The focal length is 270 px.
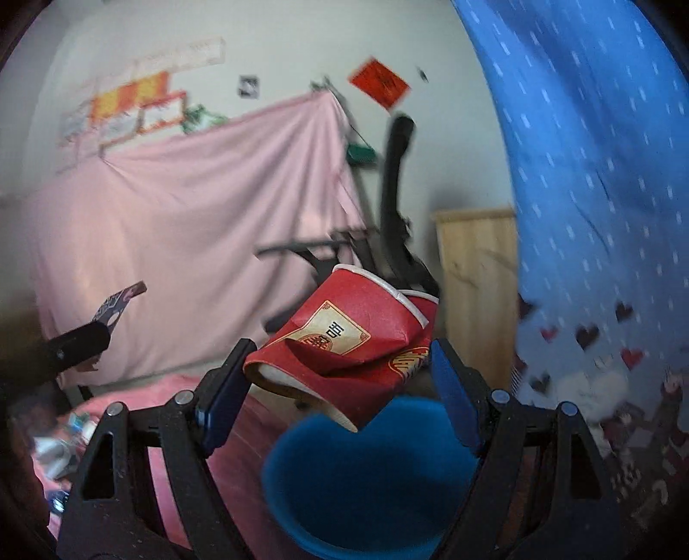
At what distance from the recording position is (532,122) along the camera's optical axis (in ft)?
0.591

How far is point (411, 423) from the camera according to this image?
13.17 inches

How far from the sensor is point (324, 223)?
1.220 m

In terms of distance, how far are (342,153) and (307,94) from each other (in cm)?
44.3

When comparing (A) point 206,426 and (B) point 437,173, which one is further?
(B) point 437,173

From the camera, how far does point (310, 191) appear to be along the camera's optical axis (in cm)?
120.1

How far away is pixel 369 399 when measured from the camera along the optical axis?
94 mm

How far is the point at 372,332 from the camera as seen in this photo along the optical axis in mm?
113

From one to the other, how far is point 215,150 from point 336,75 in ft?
2.711

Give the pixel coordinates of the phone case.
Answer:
[119, 304]

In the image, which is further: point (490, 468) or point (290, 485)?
point (290, 485)

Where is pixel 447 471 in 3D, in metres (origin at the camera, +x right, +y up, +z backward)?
(0.152, -0.277, -0.274)

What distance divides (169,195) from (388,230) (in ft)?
3.367

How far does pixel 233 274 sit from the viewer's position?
113.4 cm

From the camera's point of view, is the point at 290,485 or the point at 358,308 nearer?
the point at 358,308

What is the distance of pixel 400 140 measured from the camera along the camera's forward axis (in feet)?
1.907

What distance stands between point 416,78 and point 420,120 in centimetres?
37.0

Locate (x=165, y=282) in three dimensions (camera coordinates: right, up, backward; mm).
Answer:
(-807, -37, -1034)
